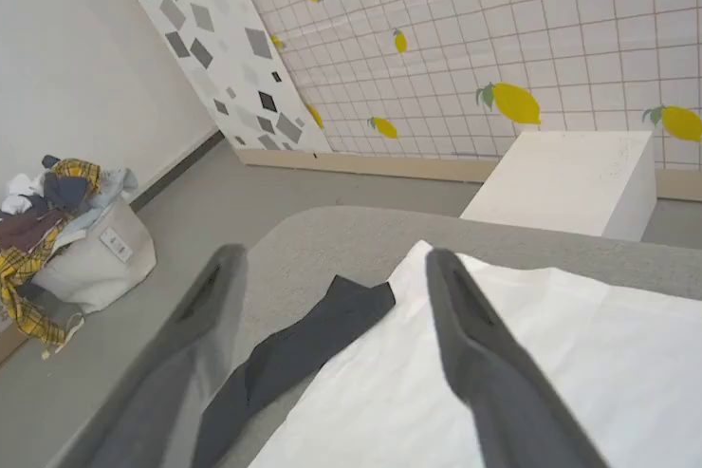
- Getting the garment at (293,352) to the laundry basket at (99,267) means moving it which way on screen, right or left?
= left
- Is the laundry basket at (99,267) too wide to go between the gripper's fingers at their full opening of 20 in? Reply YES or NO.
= NO
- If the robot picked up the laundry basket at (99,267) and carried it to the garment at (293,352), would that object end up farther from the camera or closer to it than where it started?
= closer
